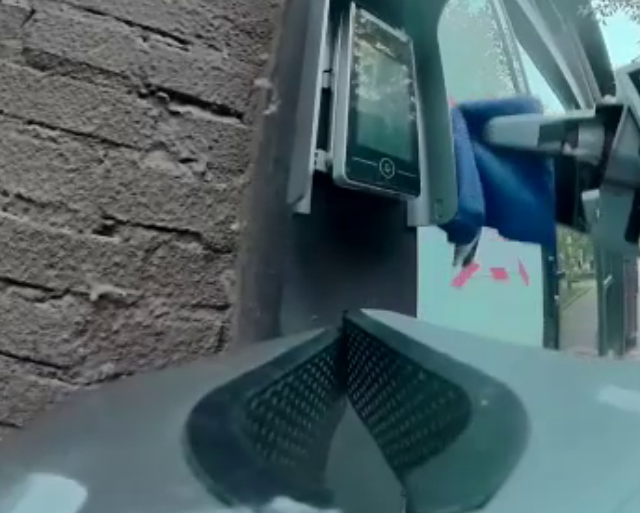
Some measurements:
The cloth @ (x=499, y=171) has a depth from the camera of 202 mm.
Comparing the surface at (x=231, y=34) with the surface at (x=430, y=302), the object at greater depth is the surface at (x=430, y=302).
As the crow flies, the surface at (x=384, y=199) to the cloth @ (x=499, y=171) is 105 mm.
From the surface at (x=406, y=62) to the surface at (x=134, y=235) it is 280 mm.
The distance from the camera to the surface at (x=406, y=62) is 191 mm.
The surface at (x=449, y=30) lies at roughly 606 mm from the camera.
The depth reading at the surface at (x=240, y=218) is 271 mm.
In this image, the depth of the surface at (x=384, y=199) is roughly 212 mm.
